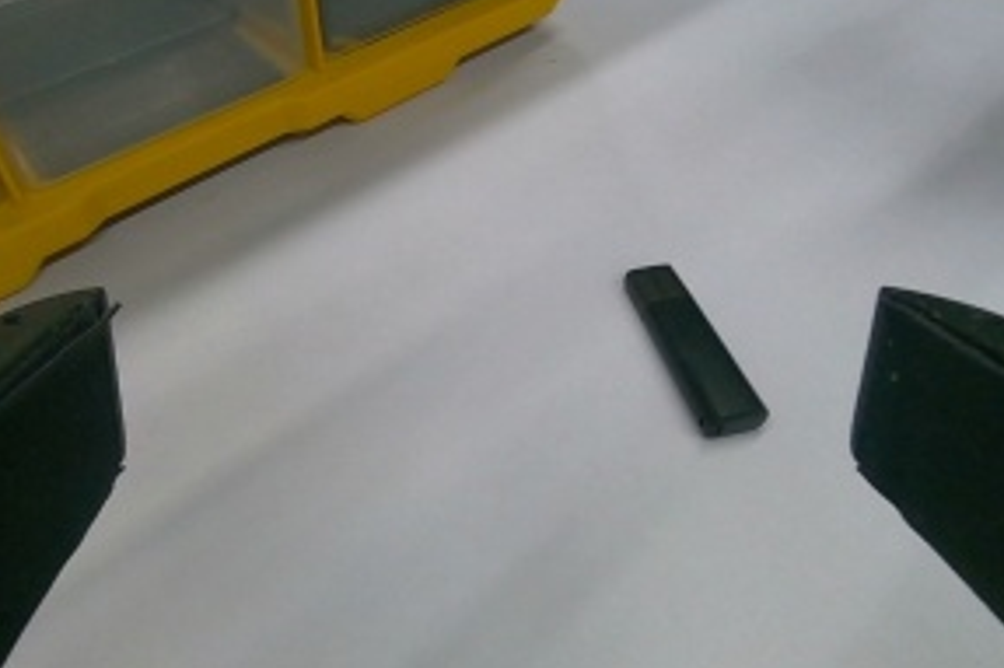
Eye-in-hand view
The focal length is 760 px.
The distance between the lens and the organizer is 0.244 m.
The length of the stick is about 0.061 m.
